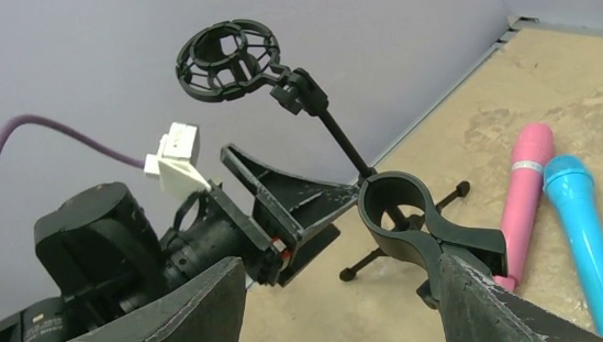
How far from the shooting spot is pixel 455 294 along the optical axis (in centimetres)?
12.1

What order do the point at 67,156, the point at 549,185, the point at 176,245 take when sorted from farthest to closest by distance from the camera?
the point at 67,156 > the point at 549,185 > the point at 176,245

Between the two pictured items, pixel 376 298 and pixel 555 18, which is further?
pixel 555 18

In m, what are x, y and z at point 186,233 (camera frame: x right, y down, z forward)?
(-0.090, 0.050, 0.384)

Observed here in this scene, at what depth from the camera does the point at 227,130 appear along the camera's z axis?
676mm

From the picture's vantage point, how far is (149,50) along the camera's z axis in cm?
60.2

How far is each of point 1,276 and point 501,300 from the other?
668 millimetres

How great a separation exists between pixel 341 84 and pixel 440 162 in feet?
0.63

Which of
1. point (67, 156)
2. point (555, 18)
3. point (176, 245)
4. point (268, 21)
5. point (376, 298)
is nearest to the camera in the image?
point (176, 245)

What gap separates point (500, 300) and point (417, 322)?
1.409 feet

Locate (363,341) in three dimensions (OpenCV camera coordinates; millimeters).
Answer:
(70, 192, 520)

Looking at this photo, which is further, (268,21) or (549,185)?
(268,21)

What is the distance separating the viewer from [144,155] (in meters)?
0.64

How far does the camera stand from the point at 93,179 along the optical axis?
24.47 inches

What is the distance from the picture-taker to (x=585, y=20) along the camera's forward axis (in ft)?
2.25

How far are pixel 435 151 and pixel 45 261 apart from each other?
508 millimetres

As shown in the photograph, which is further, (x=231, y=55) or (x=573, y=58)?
(x=573, y=58)

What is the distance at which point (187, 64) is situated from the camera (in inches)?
17.07

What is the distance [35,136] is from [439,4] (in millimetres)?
593

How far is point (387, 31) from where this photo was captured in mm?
728

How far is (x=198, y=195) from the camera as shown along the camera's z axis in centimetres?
41.3

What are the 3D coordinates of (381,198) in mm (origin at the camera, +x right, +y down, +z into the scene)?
(53, 18, 309)

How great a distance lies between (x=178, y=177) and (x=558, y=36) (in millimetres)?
591
